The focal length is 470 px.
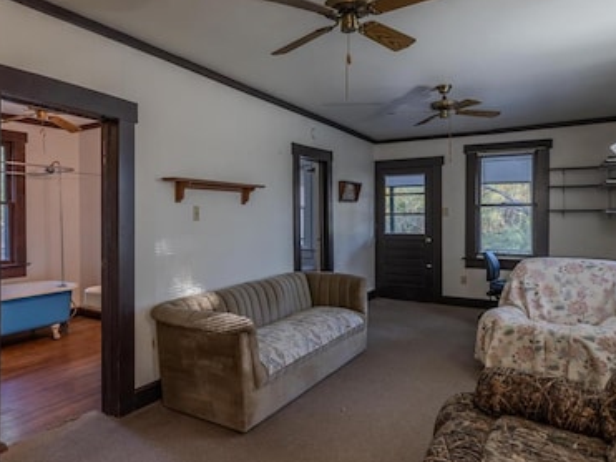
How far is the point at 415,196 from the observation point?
761cm

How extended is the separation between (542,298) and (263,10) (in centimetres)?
343

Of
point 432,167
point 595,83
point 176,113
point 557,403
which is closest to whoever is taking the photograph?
point 557,403

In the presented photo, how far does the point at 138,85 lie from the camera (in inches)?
124

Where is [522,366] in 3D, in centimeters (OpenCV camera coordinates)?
(157, 101, 386)

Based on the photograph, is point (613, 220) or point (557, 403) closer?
point (557, 403)

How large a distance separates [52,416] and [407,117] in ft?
16.3

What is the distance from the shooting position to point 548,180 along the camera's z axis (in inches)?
267

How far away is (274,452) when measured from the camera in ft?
8.98

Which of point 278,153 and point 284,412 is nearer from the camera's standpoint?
point 284,412

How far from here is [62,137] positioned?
19.3 feet

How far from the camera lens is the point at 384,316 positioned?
6436 mm

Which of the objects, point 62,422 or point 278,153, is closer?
point 62,422

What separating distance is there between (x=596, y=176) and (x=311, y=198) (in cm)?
361

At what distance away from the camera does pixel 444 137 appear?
7.31 metres

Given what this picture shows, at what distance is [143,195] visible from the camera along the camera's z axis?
320 centimetres

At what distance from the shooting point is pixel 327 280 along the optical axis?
4933 mm

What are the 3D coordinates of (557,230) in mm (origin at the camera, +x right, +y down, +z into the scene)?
(3207, -27, 6772)

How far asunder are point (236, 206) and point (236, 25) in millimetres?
1714

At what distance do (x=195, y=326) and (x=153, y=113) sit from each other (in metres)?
1.57

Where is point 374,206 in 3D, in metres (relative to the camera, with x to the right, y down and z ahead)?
(1.01, -0.40, 7.74)

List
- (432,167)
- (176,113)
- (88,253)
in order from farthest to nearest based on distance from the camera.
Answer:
(432,167)
(88,253)
(176,113)

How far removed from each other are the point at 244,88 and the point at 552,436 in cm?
348
